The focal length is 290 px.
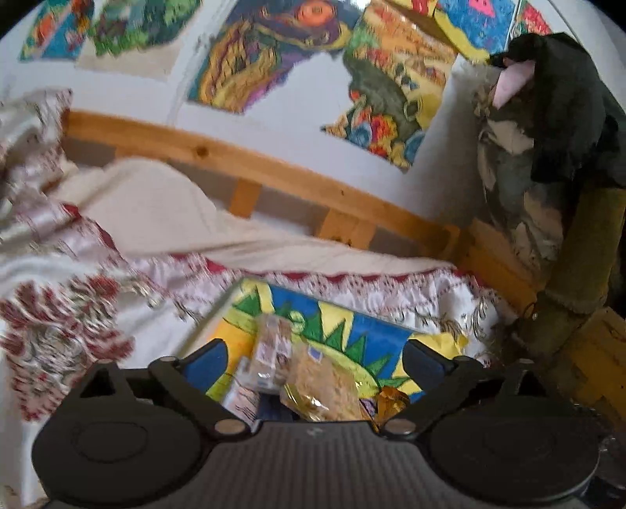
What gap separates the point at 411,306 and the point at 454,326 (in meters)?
0.09

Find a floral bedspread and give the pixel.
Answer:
(59, 325)

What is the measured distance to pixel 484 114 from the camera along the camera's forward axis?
0.49m

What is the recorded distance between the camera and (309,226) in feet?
1.94

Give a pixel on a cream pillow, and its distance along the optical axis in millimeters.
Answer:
[157, 212], 396 millimeters

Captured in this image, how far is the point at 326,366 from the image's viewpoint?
27.7cm

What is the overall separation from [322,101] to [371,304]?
0.42 meters

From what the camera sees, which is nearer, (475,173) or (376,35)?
(376,35)

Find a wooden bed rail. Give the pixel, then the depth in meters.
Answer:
(297, 184), 0.537 meters

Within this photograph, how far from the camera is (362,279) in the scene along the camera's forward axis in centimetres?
50.4

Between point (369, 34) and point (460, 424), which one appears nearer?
point (460, 424)

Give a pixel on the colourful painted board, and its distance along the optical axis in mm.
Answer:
(352,325), 416 mm

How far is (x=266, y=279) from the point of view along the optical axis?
0.43 metres

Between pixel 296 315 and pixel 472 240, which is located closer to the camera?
pixel 296 315

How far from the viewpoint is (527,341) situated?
0.33m

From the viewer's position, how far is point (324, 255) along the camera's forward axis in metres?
0.52

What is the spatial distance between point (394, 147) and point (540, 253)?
1.285 feet

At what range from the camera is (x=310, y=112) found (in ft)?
1.75

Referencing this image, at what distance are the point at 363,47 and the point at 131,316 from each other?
648mm

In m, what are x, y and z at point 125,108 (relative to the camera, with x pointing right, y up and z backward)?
(-0.387, 0.333, -0.427)

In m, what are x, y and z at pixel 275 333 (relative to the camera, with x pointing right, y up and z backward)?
(-0.044, -0.067, -0.314)
